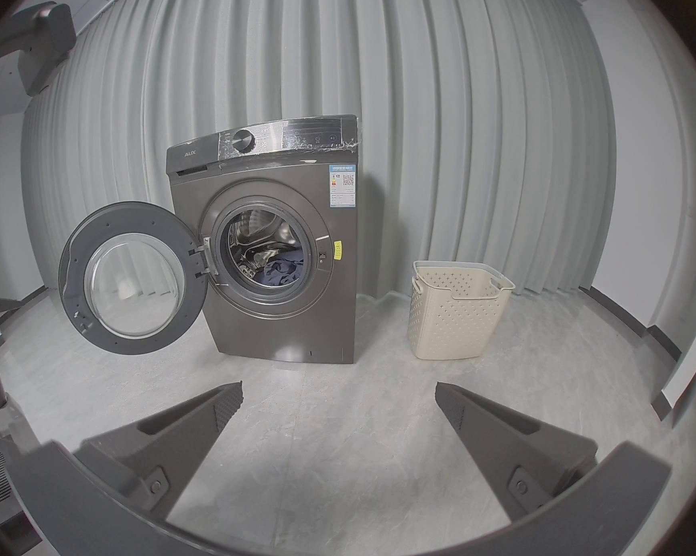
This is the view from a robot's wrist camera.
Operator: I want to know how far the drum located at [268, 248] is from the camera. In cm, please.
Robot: 88.7 cm
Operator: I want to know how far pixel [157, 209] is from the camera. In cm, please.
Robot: 42.6 cm
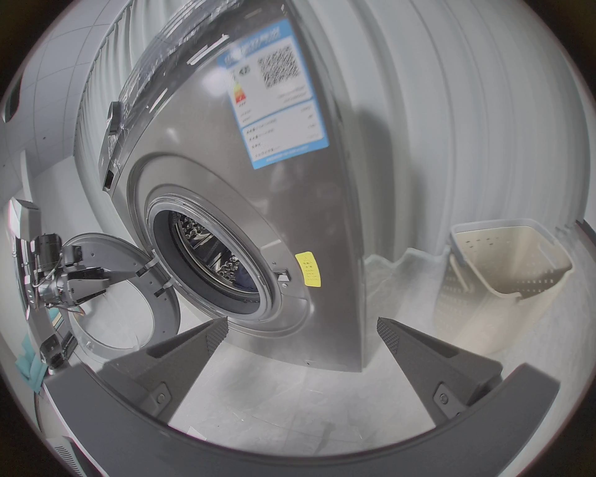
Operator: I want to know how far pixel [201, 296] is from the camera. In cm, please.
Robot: 39.3 cm
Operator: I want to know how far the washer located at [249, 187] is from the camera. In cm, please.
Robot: 15.1 cm
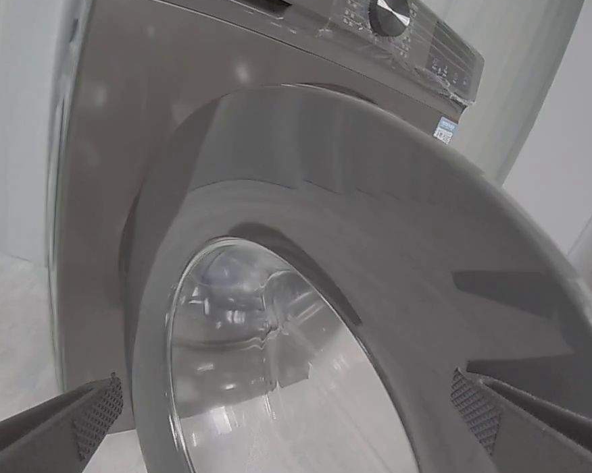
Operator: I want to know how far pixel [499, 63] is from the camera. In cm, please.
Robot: 154.9 cm
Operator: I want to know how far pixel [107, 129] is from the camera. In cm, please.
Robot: 27.9 cm
